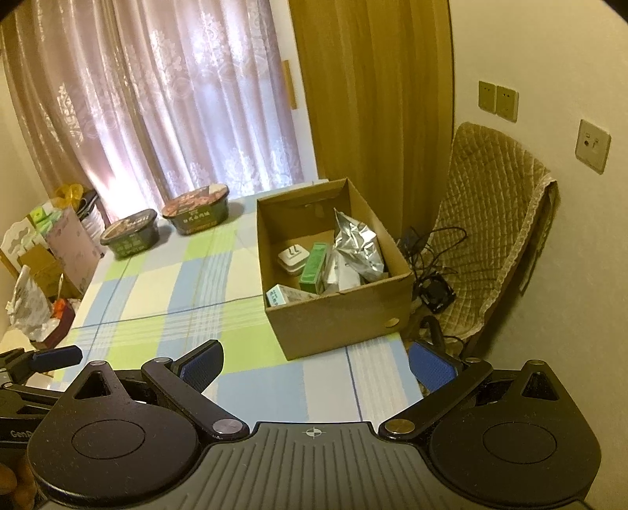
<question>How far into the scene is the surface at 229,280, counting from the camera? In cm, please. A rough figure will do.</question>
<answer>64 cm</answer>
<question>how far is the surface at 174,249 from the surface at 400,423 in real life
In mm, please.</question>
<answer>826 mm</answer>
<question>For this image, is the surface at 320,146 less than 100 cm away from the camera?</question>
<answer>yes</answer>
